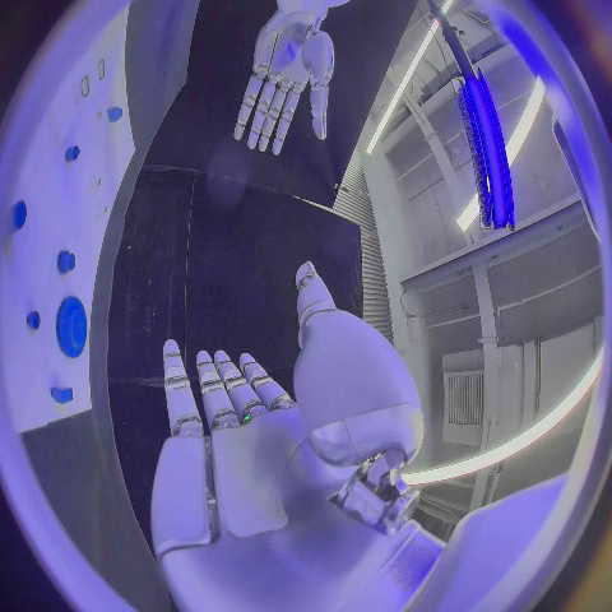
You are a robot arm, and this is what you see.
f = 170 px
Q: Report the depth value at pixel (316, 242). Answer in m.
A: 1.010 metres
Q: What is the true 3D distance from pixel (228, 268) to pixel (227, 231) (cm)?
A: 15.2 centimetres
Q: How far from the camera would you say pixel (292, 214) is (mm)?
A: 948 millimetres
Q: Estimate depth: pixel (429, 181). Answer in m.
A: 1.794 metres
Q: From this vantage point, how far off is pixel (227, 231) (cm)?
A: 77.1 centimetres
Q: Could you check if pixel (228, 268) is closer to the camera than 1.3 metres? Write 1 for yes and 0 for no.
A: 1
